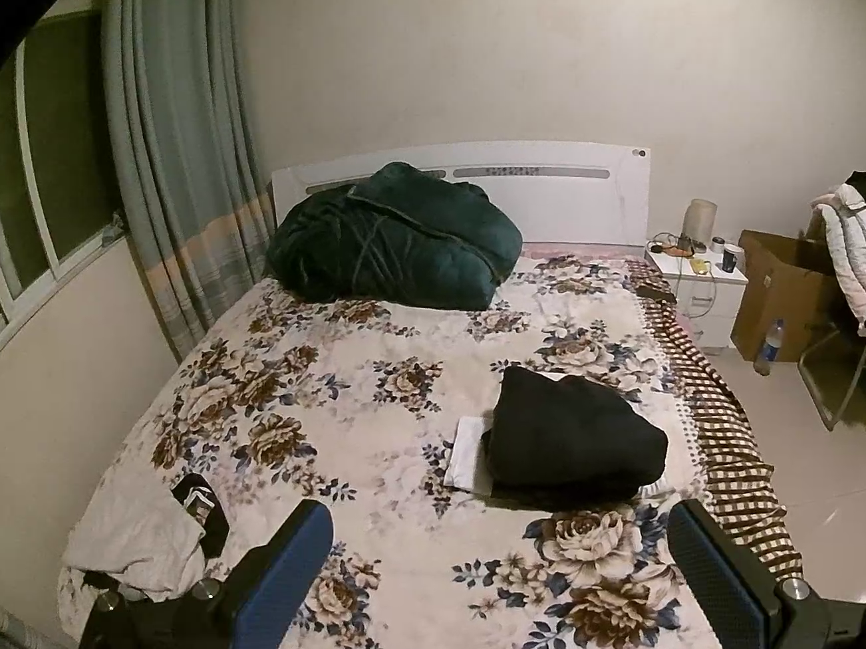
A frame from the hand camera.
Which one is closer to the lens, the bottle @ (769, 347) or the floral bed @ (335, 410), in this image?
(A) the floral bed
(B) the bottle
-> A
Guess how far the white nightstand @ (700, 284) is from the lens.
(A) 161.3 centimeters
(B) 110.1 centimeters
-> A
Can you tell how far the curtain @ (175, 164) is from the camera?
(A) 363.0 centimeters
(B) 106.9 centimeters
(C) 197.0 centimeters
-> B
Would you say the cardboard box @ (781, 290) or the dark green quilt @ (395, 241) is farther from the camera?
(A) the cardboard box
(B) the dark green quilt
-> A
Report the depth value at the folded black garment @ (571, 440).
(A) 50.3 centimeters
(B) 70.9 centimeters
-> B
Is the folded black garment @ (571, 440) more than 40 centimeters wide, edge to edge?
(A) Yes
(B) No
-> B
